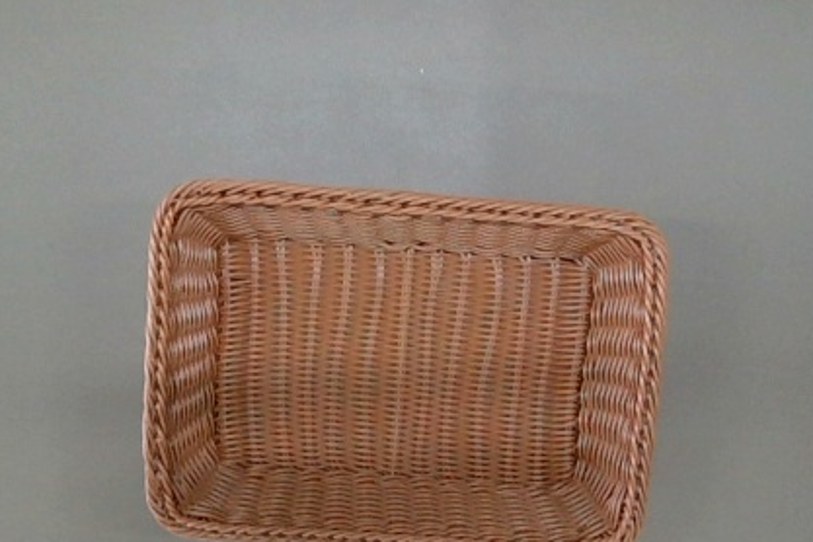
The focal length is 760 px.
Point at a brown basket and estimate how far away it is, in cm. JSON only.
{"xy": [406, 371], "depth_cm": 56.3}
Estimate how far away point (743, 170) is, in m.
0.555
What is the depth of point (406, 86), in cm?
54.6
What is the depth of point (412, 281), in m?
0.556
